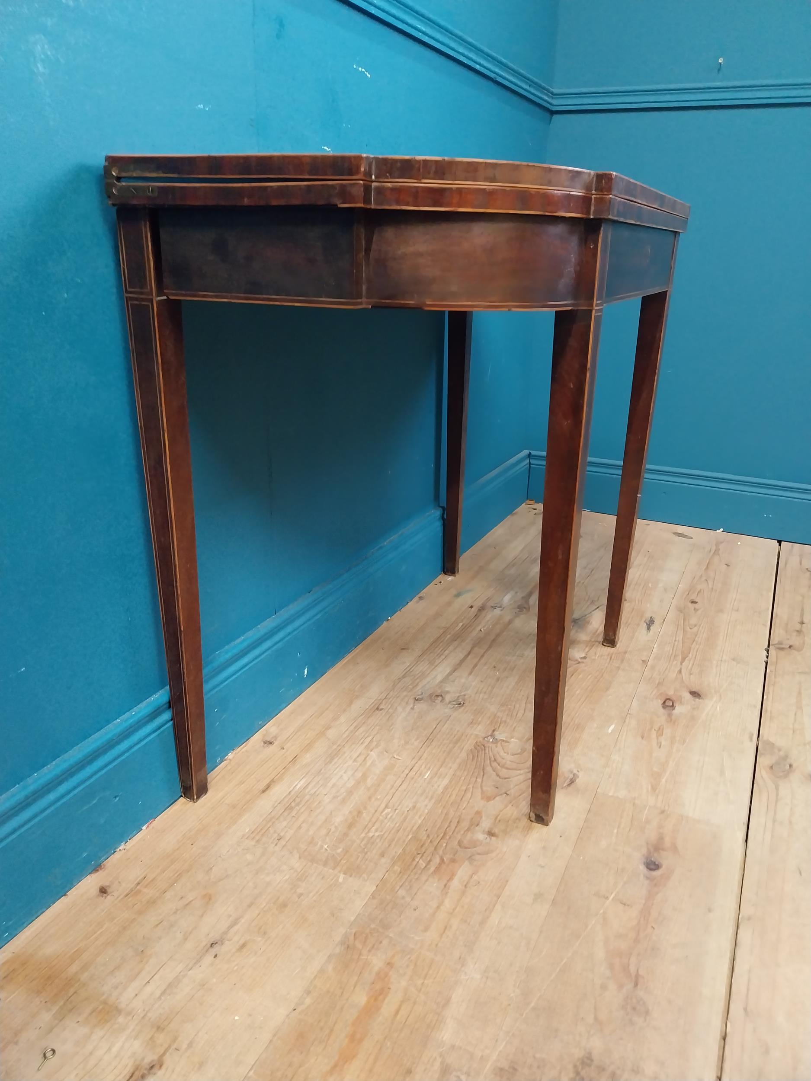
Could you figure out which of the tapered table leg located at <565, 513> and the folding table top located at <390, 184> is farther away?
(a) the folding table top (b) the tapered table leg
b
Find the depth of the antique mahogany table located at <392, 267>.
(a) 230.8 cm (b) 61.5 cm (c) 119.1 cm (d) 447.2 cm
c
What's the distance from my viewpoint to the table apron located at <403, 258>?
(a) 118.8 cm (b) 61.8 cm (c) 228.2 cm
a
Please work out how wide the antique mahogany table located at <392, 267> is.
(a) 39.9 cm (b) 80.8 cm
b
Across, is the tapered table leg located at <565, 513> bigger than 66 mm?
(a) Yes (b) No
b
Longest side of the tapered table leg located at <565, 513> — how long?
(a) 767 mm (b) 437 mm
a
